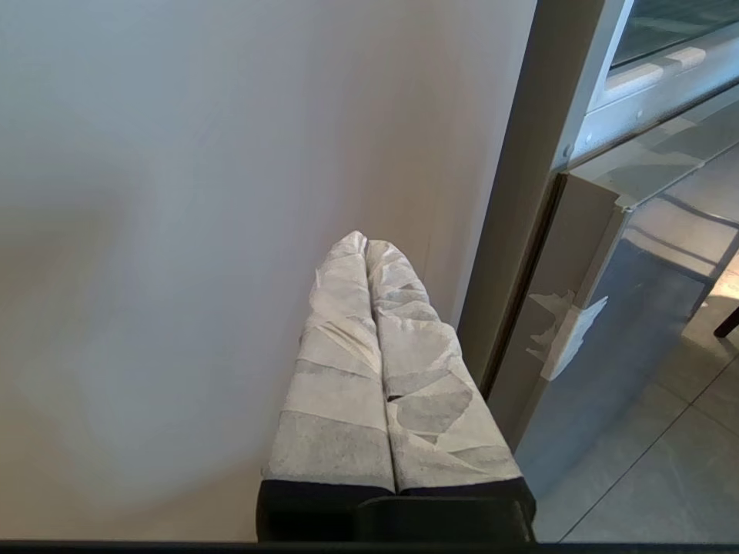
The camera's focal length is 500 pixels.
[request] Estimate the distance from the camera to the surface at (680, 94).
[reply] roughly 50.4 cm
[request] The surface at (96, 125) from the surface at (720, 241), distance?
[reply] roughly 74.8 cm
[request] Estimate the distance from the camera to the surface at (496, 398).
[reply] roughly 58.7 cm
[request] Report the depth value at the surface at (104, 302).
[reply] roughly 22.6 cm
